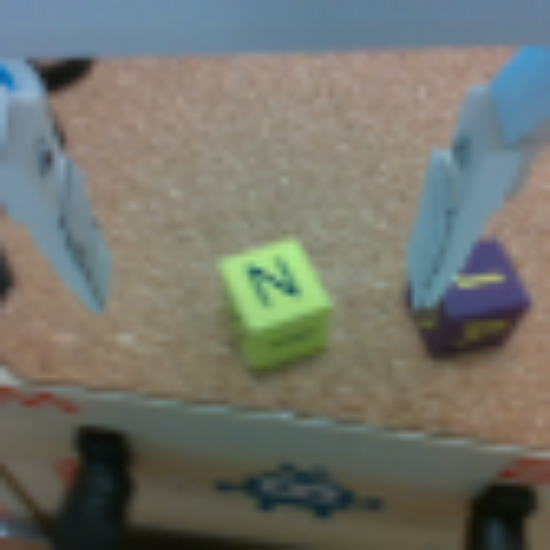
**Question:** Tell me if pixel x=363, y=297 is nearer to the camera than 140 millimetres.
**Answer:** Nope

**Question:** Tell me if pixel x=369, y=134 is nearer to the camera than 200 millimetres.
**Answer:** Nope

**Question:** Tell me if pixel x=396, y=121 is nearer to the camera than 200 millimetres.
**Answer:** Nope

